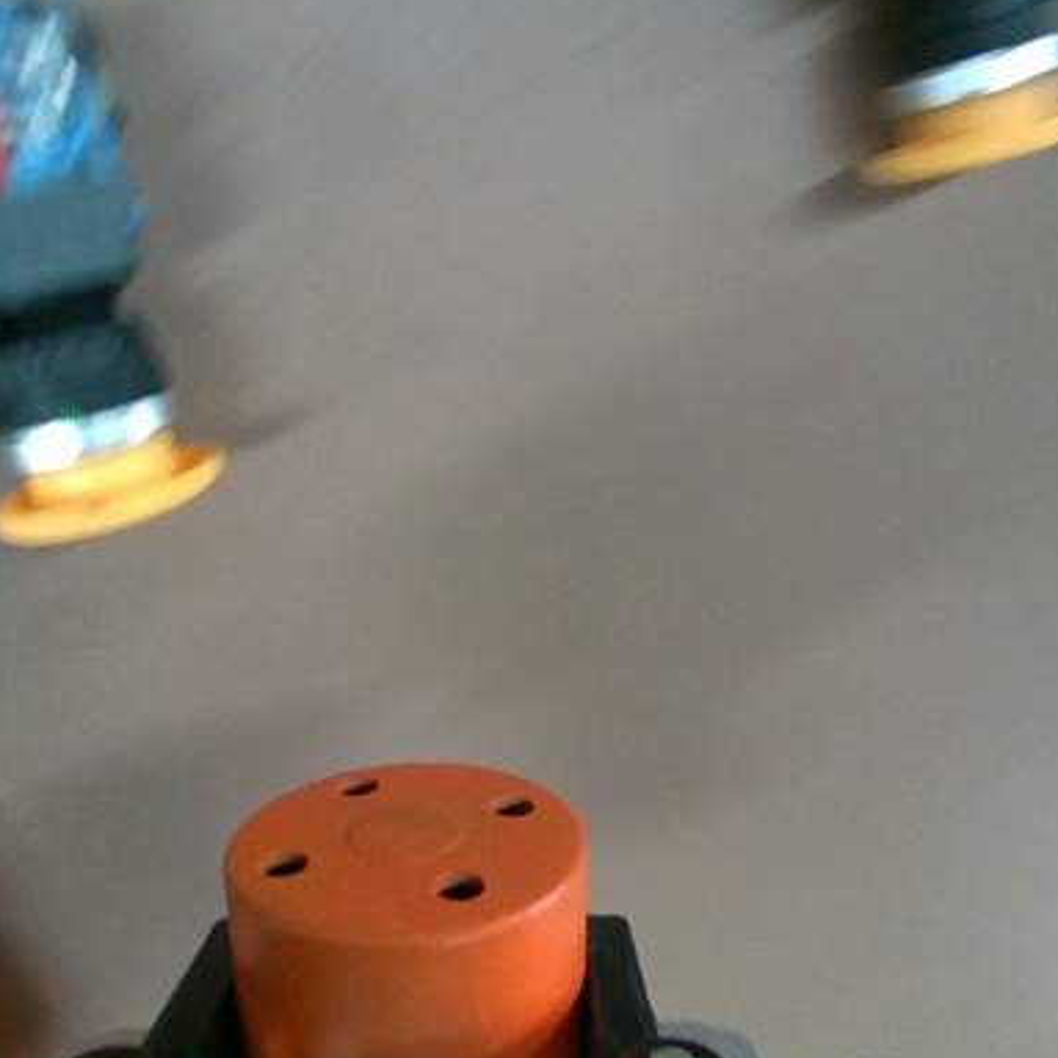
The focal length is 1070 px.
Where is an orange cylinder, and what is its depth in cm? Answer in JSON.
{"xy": [410, 935], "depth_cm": 11.5}
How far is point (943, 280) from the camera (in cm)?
22.3
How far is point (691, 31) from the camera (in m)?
0.194
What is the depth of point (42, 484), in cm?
17.0
